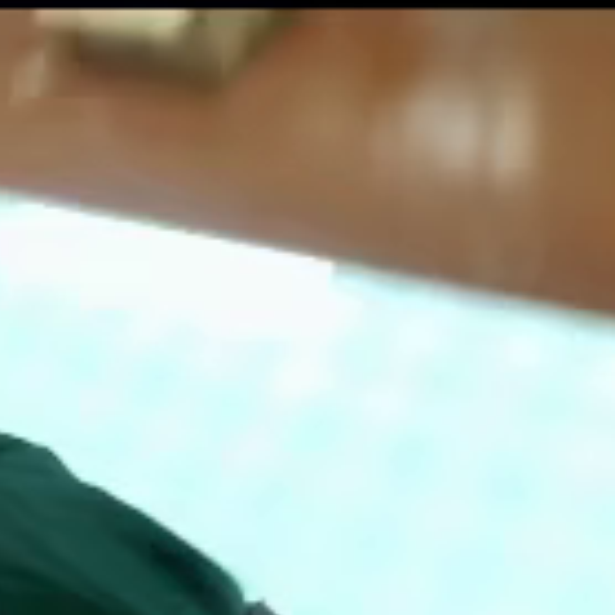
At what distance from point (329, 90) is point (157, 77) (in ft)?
0.468

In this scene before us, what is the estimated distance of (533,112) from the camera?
0.726 metres

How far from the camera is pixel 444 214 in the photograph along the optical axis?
686 millimetres

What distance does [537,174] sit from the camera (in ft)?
2.274

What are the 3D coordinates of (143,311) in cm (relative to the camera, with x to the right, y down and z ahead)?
(-10.8, 0.3, 66.7)

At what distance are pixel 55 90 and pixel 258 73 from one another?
0.551 feet

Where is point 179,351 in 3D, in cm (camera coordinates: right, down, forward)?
(-8.1, 2.8, 64.1)

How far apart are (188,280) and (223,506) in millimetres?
175

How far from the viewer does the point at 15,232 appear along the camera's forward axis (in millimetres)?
736

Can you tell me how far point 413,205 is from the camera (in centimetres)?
69.4

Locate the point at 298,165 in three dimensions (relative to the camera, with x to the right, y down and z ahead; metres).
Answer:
(-0.007, -0.099, 0.733)

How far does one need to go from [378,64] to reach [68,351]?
0.318 meters

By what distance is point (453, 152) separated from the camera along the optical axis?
0.717m

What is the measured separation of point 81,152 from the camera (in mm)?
780

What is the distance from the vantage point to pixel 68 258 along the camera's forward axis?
0.710m

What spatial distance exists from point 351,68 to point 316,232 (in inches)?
6.17

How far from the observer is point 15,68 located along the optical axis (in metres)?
0.858

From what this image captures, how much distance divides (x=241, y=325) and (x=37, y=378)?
137 millimetres
